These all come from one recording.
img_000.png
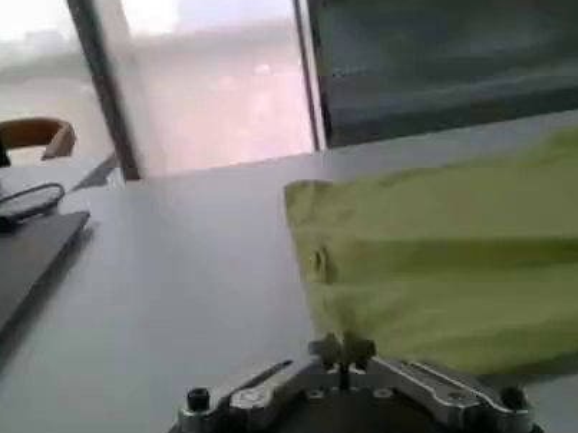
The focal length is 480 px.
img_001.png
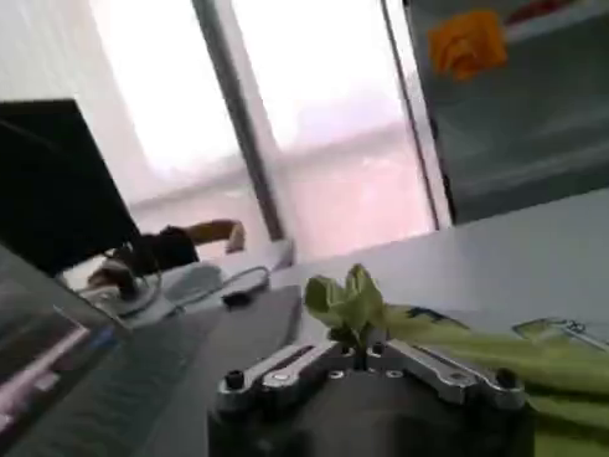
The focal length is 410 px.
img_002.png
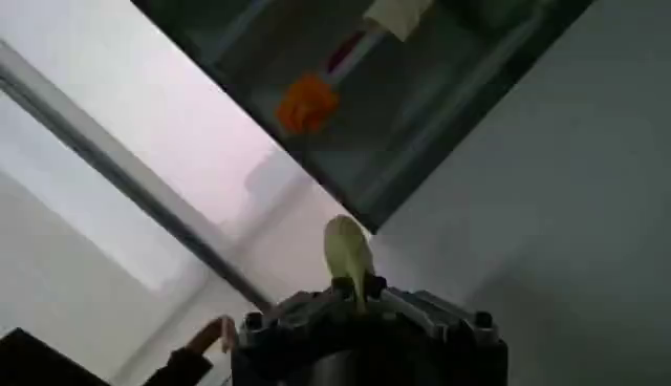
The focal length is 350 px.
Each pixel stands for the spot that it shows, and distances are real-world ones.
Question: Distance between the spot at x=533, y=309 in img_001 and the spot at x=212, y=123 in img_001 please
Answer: ~1.71 m

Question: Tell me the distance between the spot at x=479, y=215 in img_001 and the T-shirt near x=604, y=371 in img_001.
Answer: ~1.31 m

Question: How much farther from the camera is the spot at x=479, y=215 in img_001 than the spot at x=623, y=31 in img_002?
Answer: 0.99 m

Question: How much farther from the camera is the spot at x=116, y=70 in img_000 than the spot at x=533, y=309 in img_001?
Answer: 1.32 m

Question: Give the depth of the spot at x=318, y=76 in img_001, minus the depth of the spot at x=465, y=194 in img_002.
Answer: 1.20 m

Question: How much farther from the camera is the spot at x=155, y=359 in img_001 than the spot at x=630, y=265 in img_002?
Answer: 0.24 m

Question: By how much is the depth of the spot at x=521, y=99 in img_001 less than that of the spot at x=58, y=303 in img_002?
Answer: 0.42 m

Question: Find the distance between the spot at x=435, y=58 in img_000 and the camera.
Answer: ~1.41 m

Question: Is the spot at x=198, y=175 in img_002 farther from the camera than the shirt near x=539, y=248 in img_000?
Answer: yes

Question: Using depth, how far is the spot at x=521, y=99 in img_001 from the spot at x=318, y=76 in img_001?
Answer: ~0.78 m

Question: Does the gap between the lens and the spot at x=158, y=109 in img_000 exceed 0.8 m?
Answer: yes

